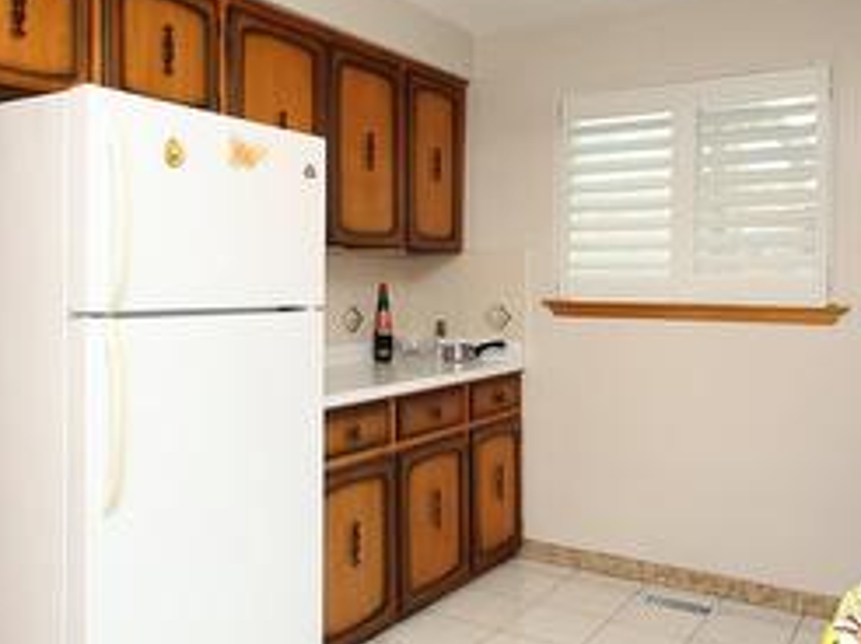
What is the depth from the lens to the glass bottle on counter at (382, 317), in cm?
380.1
